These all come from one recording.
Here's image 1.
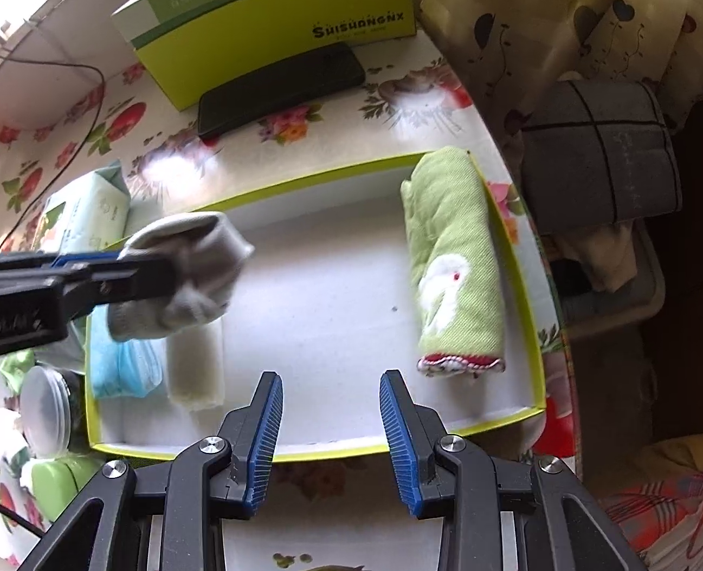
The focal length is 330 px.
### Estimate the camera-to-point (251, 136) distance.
260 millimeters.

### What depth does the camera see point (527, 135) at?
392 millimeters.

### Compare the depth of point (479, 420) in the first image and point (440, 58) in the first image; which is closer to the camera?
Point (479, 420) in the first image.

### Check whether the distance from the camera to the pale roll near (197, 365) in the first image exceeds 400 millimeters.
No.

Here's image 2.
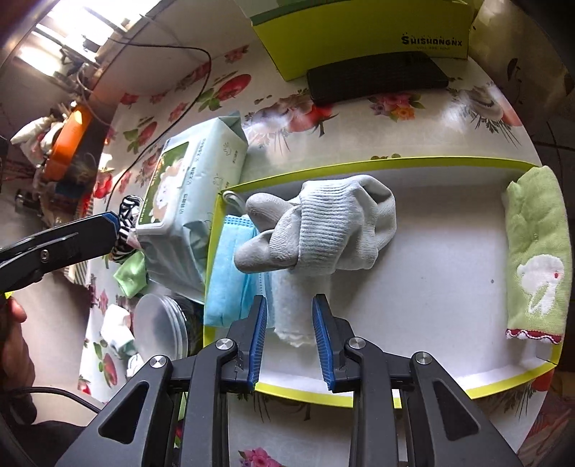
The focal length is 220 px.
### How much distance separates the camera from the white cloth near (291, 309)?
139 millimeters.

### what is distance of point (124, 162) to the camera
389 millimeters.

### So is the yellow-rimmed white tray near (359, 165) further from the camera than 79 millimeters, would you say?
Yes.

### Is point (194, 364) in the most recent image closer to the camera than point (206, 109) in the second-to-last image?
Yes.

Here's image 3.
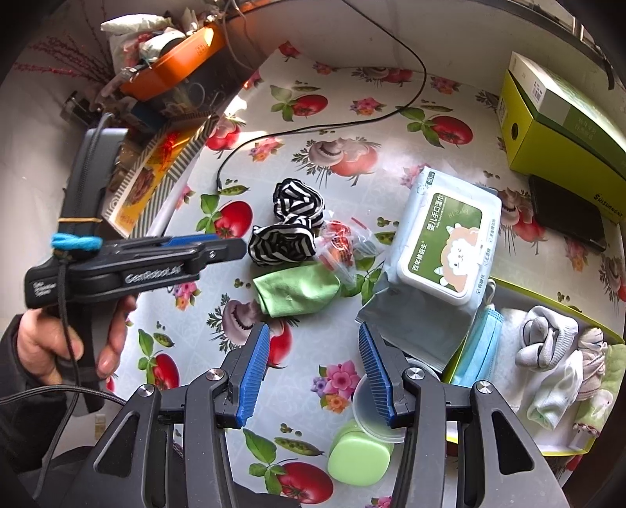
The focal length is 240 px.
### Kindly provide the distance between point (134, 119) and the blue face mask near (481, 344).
837 millimeters.

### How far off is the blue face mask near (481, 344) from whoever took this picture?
160 millimeters.

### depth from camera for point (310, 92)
374 millimeters.

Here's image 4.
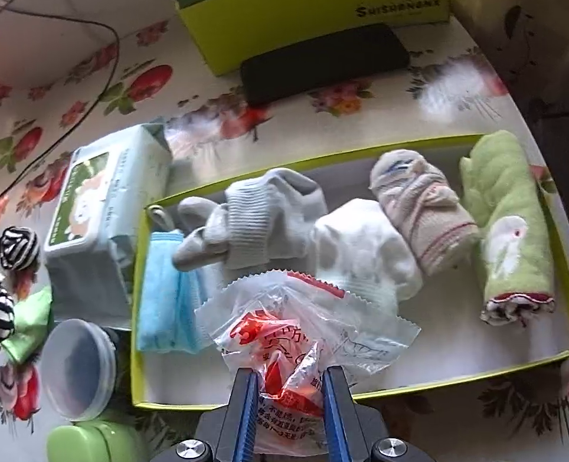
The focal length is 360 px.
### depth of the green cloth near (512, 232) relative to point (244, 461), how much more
99 millimeters.

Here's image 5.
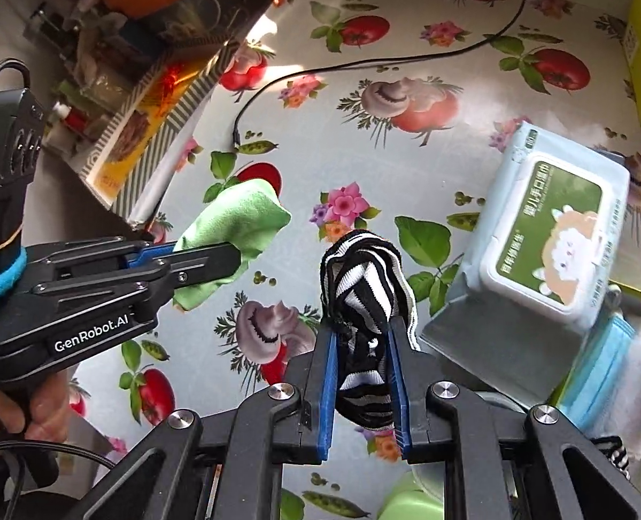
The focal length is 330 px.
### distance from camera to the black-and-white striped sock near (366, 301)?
109 millimeters.

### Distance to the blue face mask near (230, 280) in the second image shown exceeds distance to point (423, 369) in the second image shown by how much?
95 millimeters.

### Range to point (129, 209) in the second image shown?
274 millimeters.

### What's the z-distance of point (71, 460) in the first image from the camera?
155 millimeters.

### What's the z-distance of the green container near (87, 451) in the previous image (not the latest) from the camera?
171 millimeters.

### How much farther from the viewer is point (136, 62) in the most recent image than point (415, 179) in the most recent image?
287 millimeters.

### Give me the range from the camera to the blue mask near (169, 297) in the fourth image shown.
230 millimeters.

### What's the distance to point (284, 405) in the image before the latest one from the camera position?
105 millimeters.

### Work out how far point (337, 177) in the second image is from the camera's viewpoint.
149 millimeters.

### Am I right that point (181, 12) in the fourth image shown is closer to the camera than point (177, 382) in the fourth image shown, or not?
No.

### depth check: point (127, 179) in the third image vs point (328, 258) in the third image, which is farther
Point (127, 179) in the third image.

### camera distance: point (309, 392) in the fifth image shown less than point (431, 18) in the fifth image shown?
Yes.

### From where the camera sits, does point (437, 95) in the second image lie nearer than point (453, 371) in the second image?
No.

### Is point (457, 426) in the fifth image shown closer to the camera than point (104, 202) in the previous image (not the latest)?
Yes.

